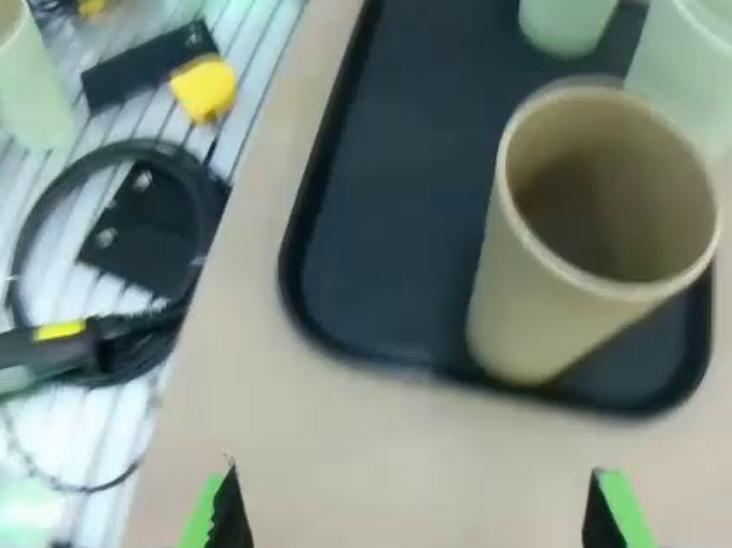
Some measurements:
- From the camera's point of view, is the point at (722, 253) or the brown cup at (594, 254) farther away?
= point at (722, 253)
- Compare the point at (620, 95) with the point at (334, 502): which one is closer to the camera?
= point at (620, 95)
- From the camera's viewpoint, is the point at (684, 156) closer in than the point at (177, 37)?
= Yes
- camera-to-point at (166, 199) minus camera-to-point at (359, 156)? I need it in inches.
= 5.9
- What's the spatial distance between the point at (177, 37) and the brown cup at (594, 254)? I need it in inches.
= 20.2
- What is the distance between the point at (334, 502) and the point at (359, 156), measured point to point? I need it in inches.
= 8.5
